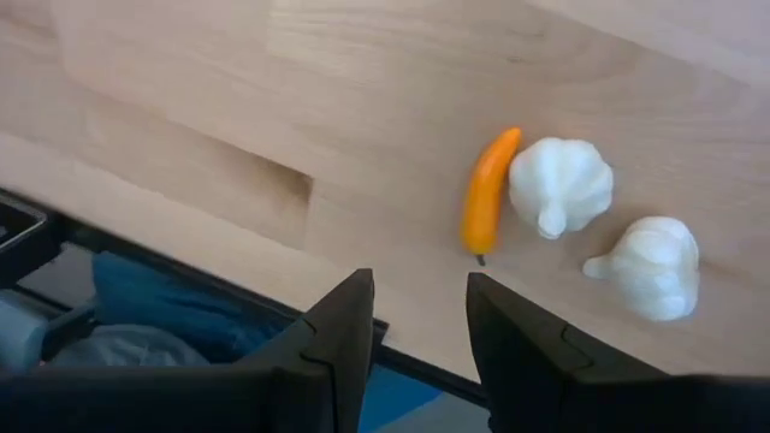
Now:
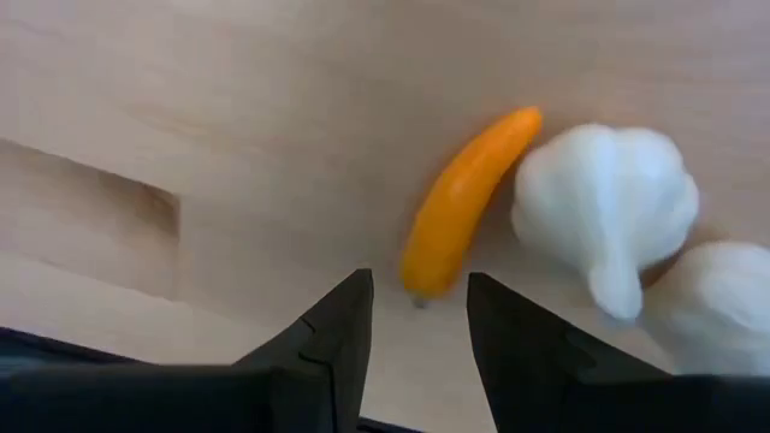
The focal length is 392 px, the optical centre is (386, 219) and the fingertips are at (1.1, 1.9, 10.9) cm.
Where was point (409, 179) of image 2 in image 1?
[454, 174]
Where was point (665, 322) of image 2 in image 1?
[611, 267]
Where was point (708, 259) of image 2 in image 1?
[636, 225]
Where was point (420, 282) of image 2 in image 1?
[473, 245]
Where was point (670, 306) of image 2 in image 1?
[613, 255]
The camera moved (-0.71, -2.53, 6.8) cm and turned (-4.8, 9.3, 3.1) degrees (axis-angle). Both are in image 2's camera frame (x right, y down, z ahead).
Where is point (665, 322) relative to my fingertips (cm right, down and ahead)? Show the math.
Same point in image 1: (611, 267)
Lens distortion: small
Without the rotation = (611, 267) rotated by (4.8, -9.3, -3.1) degrees = (533, 222)
Disparity in x = 533 − 665 = -132 px
Pixels from centre = 533 − 386 = 147 px
Depth = (focal length × move right − pixels from centre × move ahead) / disparity = (392 × (-0.71) − 147 × 6.8) / (-132) = (-278.32 − 999.6) / (-132) = -1277.92 / (-132) = 9.7 cm
Right of the camera = (x − centre x) × depth / focal length = (665 − 386) × 9.7 / 392 = 6.9 cm
Down from the camera = (y − centre y) × depth / focal length = (322 − 219) × 9.7 / 392 = 2.5 cm
From the fingertips = (right, down, depth) − fingertips = (6.9, 2.5, 9.7) − (1.1, 1.9, 10.9) = (5.8, 0.6, -1.2) cm
If I closed now, would that point be between the fingertips? no
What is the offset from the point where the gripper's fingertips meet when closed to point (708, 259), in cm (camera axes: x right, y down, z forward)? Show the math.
Same point in image 1: (636, 225)
Lens distortion: small
Without the rotation = (636, 225) rotated by (4.8, -9.3, -3.1) degrees = (554, 182)
Disparity in x = 554 − 708 = -154 px
Pixels from centre = 554 − 386 = 168 px
Depth = (focal length × move right − pixels from centre × move ahead) / disparity = (392 × (-0.71) − 168 × 6.8) / (-154) = (-278.32 − 1142.4) / (-154) = -1420.72 / (-154) = 9.2 cm
Right of the camera = (x − centre x) × depth / focal length = (708 − 386) × 9.2 / 392 = 7.6 cm
Down from the camera = (y − centre y) × depth / focal length = (259 − 219) × 9.2 / 392 = 0.9 cm
From the fingertips = (right, down, depth) − fingertips = (7.6, 0.9, 9.2) − (1.1, 1.9, 10.9) = (6.5, -1.0, -1.7) cm
If I closed now, would that point be between the fingertips? no
